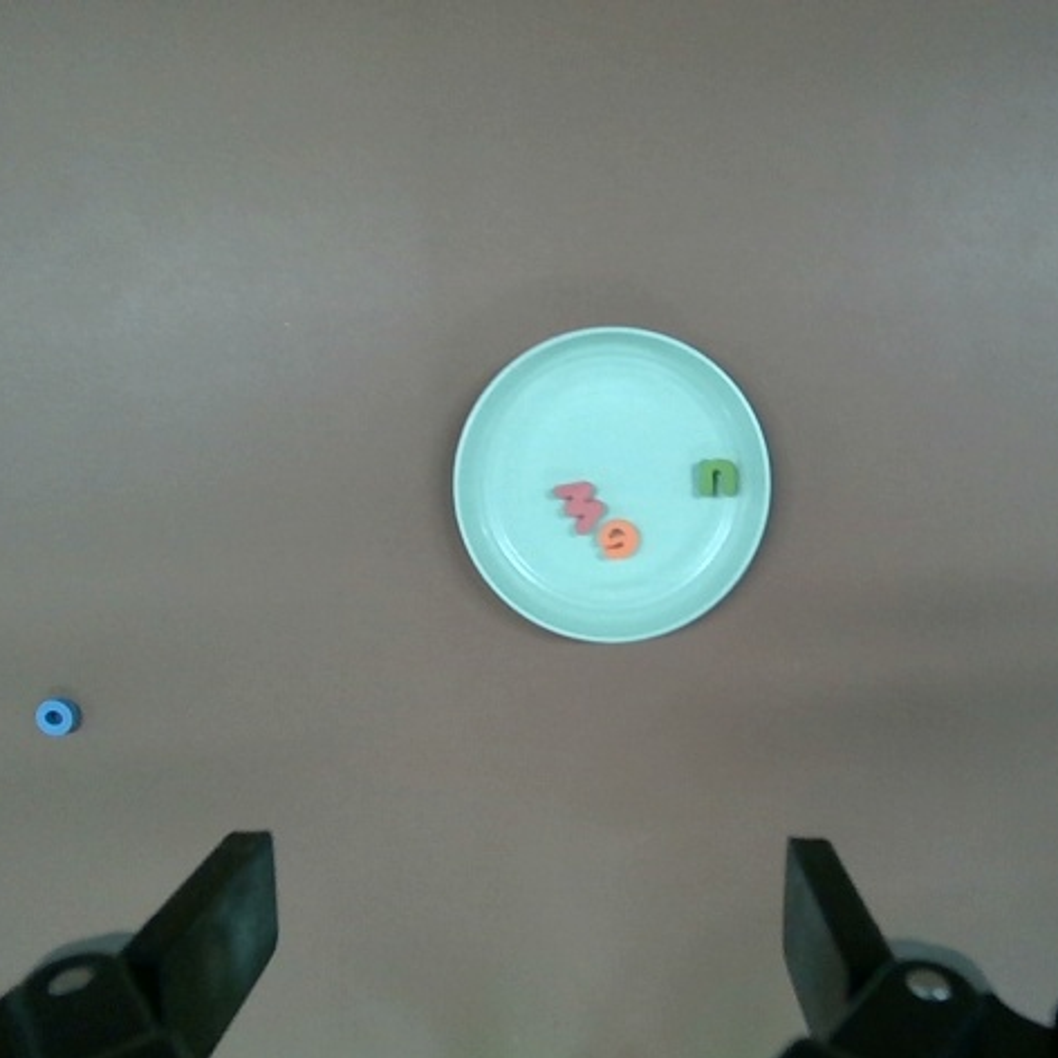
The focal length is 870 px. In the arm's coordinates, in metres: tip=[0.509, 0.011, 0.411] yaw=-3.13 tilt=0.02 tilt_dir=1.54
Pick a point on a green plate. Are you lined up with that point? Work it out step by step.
Green plate: at (543, 427)
Going straight down, the gripper lands at: (573, 550)
Gap right in the image ≈ -0.018 m
Gap up in the image ≈ 0.080 m
Image right, in the arm's axes = (cos(yaw), sin(yaw)) = (cos(-3.13), sin(-3.13)) = (-1.000, -0.012)
Image up, in the arm's axes = (-sin(yaw), cos(yaw)) = (0.012, -1.000)
Move = gap right × image right + gap up × image up = -0.018 × (-1.000, -0.012) + 0.080 × (0.012, -1.000) = (0.019, -0.080) m
Target = tip + move = (0.509, 0.011) + (0.019, -0.080) = (0.528, -0.069) m
Distance to move = √(0.019² + (-0.080)²) = 0.082 m
Lined up (within 0.02 m)? 0.082 ≥ 0.02, so no
